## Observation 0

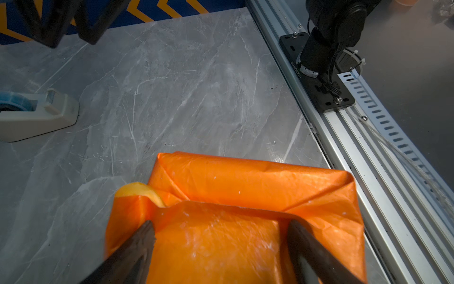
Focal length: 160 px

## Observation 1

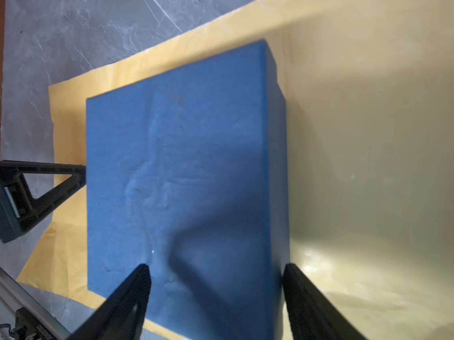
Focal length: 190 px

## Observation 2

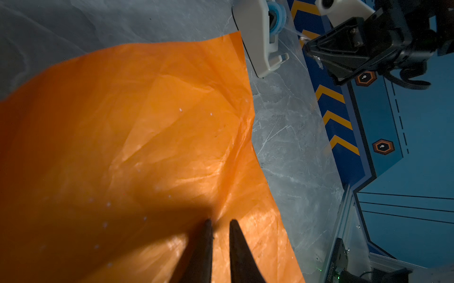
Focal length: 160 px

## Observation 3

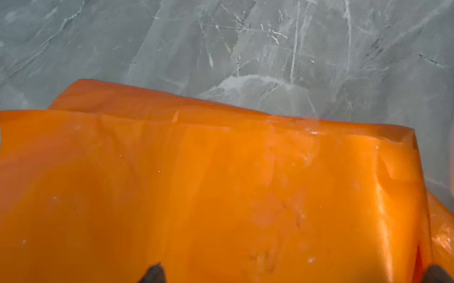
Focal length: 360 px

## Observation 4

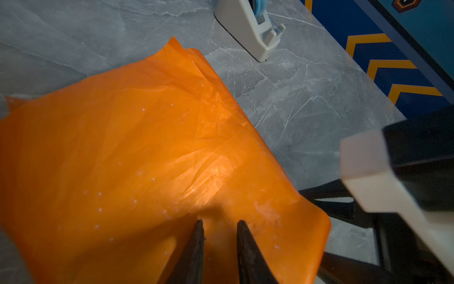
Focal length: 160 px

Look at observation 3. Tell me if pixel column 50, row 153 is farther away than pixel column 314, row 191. Yes
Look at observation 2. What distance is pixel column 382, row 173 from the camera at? It's about 484mm away.
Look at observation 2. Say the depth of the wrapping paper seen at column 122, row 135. 64mm from the camera.
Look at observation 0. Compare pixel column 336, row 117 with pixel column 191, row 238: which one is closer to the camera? Closer: pixel column 191, row 238
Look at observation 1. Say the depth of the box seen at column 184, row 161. Its depth is about 101mm.
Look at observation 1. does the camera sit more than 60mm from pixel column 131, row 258 Yes
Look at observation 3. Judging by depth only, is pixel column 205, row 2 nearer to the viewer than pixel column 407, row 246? No
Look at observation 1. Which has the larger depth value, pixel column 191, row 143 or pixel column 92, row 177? Pixel column 92, row 177 is farther.
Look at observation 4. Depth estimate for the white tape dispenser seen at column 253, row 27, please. The white tape dispenser seen at column 253, row 27 sits about 248mm away.
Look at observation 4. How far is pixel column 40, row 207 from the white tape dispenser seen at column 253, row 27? It's about 293mm.
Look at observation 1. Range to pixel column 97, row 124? About 132mm.
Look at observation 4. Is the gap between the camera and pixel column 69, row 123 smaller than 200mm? Yes
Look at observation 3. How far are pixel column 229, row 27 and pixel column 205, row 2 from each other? Close to 34mm.
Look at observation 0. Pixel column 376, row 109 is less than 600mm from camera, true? Yes
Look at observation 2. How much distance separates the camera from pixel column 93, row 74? Close to 61mm.
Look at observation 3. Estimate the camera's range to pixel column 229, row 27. About 272mm from the camera.
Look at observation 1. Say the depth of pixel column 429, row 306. 119mm or so.
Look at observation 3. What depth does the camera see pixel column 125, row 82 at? Somewhere near 291mm.
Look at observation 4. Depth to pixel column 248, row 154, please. I'd estimate 122mm.
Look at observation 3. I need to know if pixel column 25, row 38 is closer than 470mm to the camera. Yes
